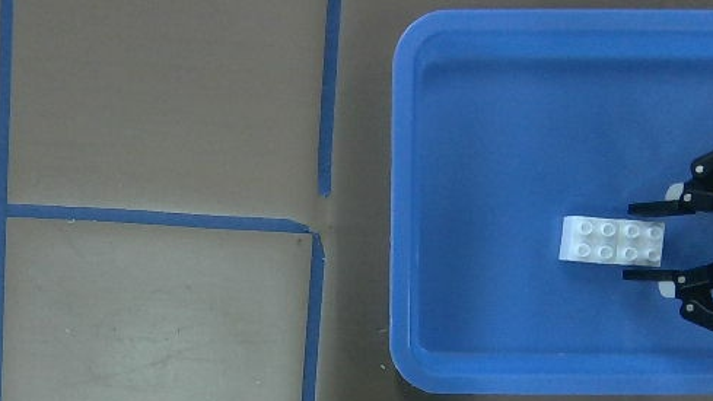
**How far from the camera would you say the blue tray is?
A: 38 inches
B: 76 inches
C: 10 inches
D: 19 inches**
D

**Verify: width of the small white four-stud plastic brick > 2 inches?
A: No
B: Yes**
A

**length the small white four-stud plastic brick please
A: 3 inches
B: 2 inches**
A

